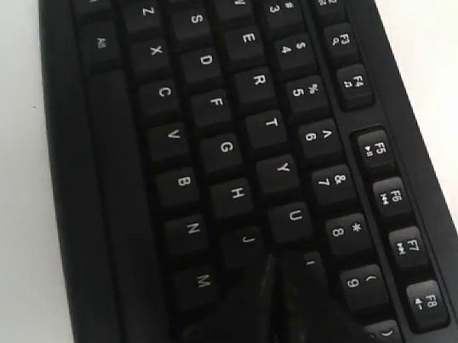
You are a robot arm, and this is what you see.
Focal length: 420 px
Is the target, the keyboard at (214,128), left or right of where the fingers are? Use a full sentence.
Measured against the claw, the keyboard at (214,128) lies left.

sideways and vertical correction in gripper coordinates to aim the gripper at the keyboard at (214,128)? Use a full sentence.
Aligning the claw with the keyboard at (214,128) in the tool frame takes 2.3 centimetres left and 3.8 centimetres up.

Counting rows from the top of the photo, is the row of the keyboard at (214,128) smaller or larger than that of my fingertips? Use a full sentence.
The row number is smaller for the keyboard at (214,128).

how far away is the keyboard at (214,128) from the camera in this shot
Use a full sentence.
From the look of it, the keyboard at (214,128) is 16.4 centimetres from the camera.

